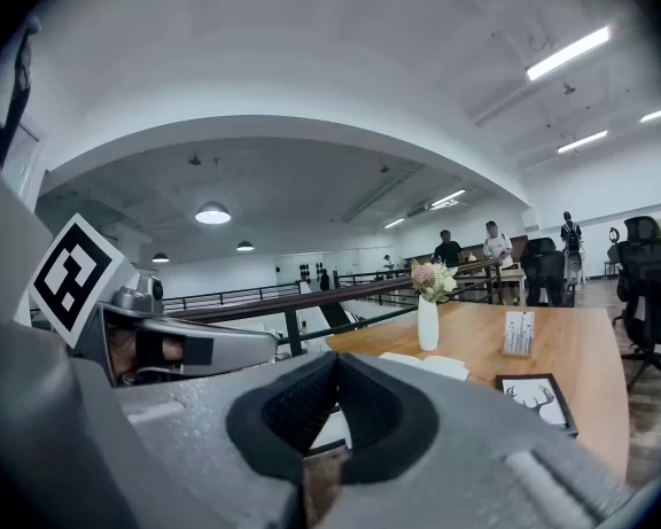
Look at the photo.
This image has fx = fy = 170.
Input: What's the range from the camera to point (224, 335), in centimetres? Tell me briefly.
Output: The distance between the lens and point (224, 335) is 10.3 centimetres.
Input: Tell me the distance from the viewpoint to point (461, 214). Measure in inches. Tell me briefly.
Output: The distance from the camera to point (461, 214) is 186.7 inches.
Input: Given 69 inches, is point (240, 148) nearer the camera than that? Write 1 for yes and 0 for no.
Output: 0
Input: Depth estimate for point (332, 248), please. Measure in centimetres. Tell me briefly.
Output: The camera is separated from point (332, 248) by 528.2 centimetres.
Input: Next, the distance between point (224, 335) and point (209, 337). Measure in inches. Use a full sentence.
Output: The direct distance between point (224, 335) and point (209, 337) works out to 0.4 inches.
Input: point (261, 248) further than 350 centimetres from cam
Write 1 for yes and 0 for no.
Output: 1
